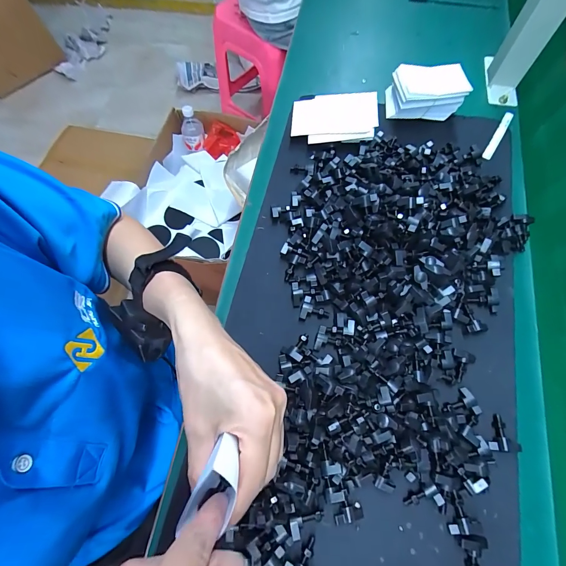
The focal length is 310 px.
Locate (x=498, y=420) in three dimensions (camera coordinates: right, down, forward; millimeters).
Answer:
(204, 130, 297)

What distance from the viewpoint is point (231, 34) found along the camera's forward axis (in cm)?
95.1

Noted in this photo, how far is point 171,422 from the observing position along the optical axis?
1.257 ft

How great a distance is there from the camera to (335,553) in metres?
0.272

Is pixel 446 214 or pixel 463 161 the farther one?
pixel 463 161

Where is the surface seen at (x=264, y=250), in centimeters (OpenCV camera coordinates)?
(-2.3, -3.9, 38.1)

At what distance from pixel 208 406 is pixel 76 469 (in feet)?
0.379

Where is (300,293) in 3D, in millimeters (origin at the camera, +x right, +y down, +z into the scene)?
(19, 11, 347)

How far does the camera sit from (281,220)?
38.8cm

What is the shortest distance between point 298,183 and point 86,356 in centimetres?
29.7

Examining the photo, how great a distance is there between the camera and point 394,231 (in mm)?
318

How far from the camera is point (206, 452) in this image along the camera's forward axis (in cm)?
20.5

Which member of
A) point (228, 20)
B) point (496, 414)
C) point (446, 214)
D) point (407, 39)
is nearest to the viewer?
point (496, 414)

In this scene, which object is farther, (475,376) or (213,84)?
(213,84)

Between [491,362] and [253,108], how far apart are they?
1442 millimetres

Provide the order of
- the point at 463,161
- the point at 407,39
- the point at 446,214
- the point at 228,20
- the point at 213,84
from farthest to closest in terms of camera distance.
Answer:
the point at 213,84
the point at 228,20
the point at 407,39
the point at 463,161
the point at 446,214

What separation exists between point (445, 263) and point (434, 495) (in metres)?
0.211

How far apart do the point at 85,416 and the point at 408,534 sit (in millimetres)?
287

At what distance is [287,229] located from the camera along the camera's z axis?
1.267 ft

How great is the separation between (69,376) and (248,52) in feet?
3.462

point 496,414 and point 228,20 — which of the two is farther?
point 228,20

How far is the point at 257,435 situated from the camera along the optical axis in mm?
188

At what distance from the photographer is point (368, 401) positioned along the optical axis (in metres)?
0.291
